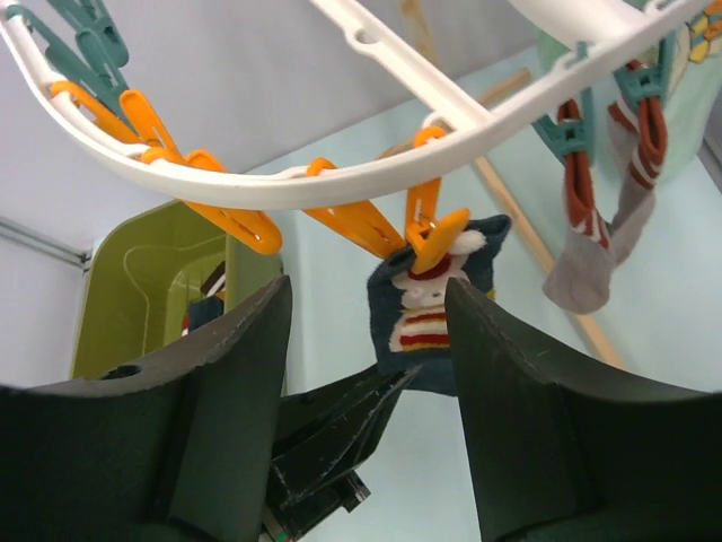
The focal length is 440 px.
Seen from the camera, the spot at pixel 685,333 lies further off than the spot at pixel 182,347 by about 39.4 centimeters.
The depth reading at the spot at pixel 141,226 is 64.5 centimeters.
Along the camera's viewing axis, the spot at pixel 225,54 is 60.4 centimeters out.
